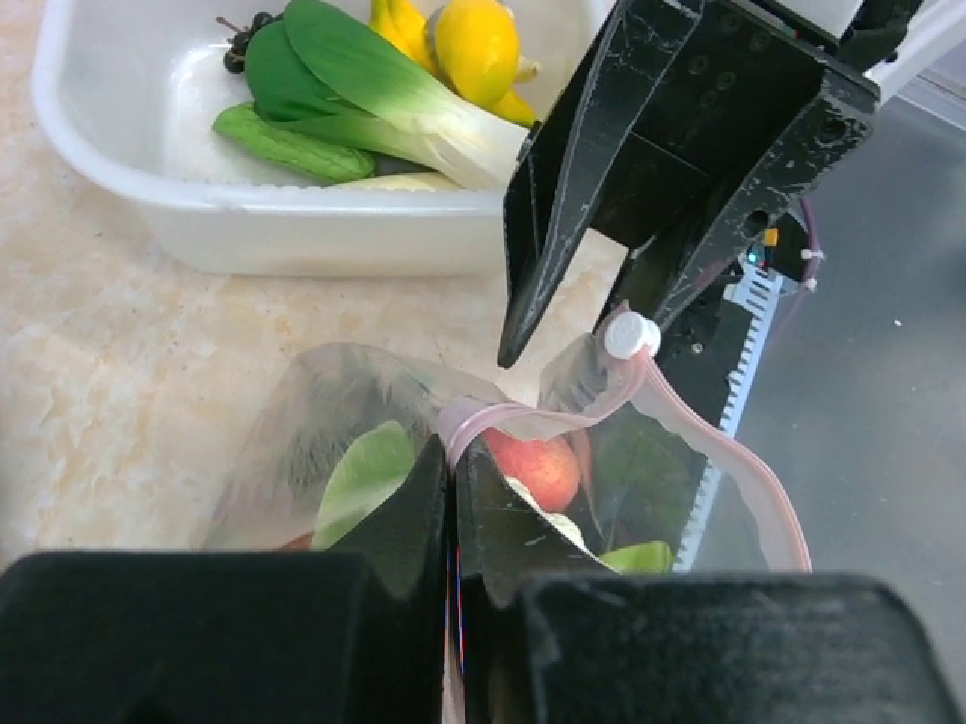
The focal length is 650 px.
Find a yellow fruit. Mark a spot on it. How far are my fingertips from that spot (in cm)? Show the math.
Where the fingertips would meet: pixel (457, 447), depth ≈ 14.9 cm
Yellow fruit: pixel (476, 30), depth ≈ 44.4 cm
Ahead = object depth − fingertip depth = 44.4 − 14.9 = 29.5 cm
Right of the fingertips ≈ 1.3 cm
Down from the fingertips ≈ -24.6 cm
Total distance = √(ahead² + right² + down²) = √(29.5² + 1.3² + (-24.6)²) = 38.4 cm
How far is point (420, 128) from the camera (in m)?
0.44
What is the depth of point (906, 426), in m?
0.53
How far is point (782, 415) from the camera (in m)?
0.52
